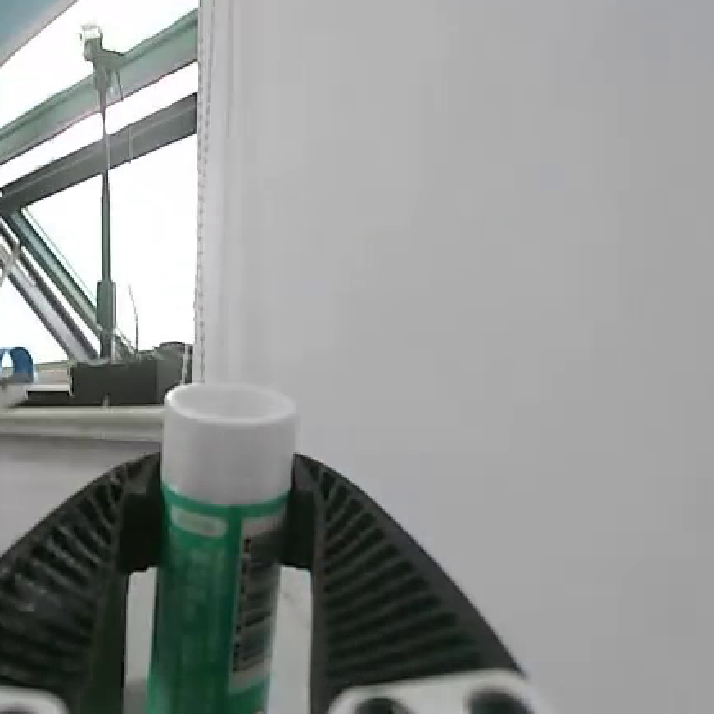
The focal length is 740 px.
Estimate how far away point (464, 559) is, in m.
0.51
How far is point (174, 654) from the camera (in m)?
0.12
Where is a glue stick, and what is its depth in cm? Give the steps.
Pixel: (220, 585)
Opposite edges: (163, 546), (278, 553)
Apparent span = √((278 − 163)² + (553 − 546)²) = 115 px
Real span ≈ 1.8 cm
Distance from the camera = focal length × real span / apparent span = 740 × 1.8 / 115 = 11.6 cm
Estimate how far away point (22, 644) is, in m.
0.08
